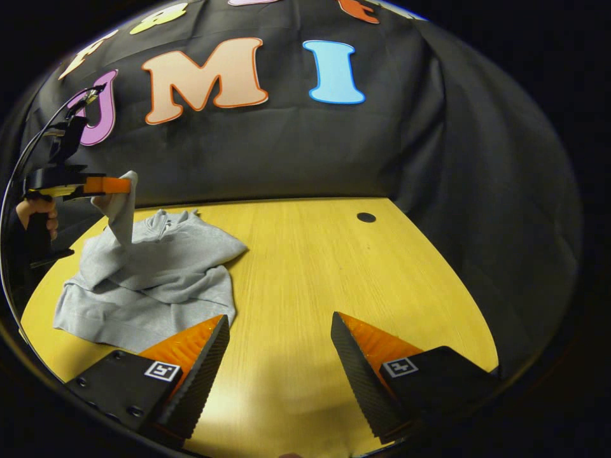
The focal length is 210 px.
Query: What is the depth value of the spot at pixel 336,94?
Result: The depth is 49.0 centimeters.
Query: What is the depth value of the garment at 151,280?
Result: The depth is 28.6 centimeters.
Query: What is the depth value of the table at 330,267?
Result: The depth is 40.1 centimeters.
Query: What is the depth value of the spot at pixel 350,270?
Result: The depth is 39.2 centimeters.
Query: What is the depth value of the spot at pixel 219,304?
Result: The depth is 30.2 centimeters.
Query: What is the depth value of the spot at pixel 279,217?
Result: The depth is 56.8 centimeters.
